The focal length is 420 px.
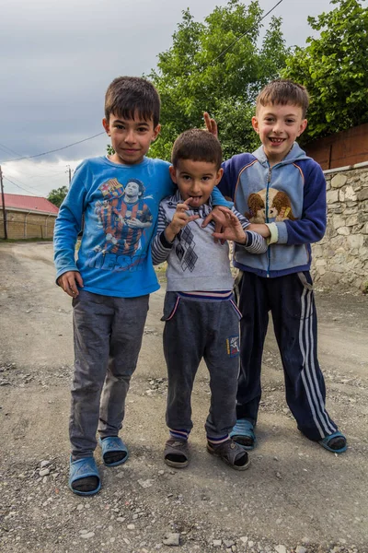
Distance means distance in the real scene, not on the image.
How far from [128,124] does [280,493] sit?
76.2 inches

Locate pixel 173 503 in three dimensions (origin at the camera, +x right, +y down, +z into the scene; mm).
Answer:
(-49, 1044, 1916)

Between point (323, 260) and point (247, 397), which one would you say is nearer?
point (247, 397)

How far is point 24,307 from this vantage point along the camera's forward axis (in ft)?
20.6

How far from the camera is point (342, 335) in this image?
4.99 m

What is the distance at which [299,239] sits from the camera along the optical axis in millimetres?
2250

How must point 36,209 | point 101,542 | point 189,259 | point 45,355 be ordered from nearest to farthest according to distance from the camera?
point 101,542
point 189,259
point 45,355
point 36,209

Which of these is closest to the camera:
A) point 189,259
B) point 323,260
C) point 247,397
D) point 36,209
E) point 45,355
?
point 189,259

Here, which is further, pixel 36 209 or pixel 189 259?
pixel 36 209

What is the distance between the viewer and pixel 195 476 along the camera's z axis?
6.97ft

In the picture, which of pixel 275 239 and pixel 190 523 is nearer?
pixel 190 523

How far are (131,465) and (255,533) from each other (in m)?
0.74

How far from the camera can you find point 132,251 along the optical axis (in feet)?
7.04

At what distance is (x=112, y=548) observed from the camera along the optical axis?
5.41 feet

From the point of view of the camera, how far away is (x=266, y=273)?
2.35 meters

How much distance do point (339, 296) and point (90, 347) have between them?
593cm

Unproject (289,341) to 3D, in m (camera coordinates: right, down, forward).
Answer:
(0.62, 0.38, 2.44)

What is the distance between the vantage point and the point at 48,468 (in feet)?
7.10

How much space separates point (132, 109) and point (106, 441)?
1.74m

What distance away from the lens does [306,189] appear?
231 centimetres

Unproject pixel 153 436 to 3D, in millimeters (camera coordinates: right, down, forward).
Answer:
(-186, 963, 2512)

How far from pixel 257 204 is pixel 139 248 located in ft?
2.41

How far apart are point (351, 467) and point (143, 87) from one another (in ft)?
7.43
